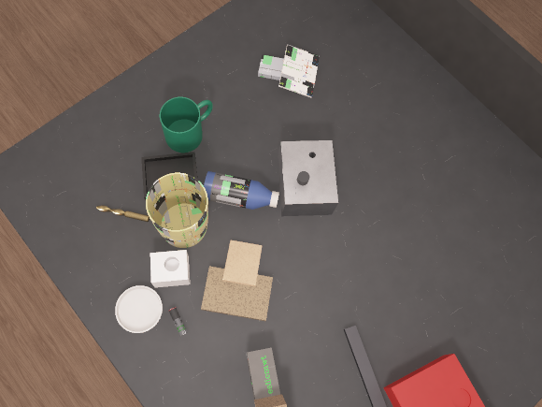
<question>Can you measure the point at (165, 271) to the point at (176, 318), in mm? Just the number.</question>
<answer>87</answer>
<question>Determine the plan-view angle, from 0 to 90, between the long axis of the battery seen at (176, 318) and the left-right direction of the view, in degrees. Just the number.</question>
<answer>62</answer>
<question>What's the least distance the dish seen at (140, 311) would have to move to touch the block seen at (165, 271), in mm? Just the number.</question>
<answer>6</answer>
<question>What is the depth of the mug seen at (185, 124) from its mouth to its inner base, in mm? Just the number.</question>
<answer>89</answer>
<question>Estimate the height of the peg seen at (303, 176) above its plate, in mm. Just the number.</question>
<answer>17</answer>
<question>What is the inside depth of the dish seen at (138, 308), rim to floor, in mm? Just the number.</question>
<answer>12</answer>
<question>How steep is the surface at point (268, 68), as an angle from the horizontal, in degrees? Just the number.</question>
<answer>0</answer>
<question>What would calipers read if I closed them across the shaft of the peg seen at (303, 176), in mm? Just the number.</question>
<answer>22</answer>
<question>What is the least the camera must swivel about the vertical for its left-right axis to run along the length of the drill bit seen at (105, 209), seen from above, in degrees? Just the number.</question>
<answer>12</answer>
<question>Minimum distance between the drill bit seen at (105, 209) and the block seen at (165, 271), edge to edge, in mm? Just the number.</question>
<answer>72</answer>
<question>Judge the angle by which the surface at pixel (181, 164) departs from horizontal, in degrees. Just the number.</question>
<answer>0</answer>
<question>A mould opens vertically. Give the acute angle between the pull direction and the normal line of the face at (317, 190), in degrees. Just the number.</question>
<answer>0</answer>
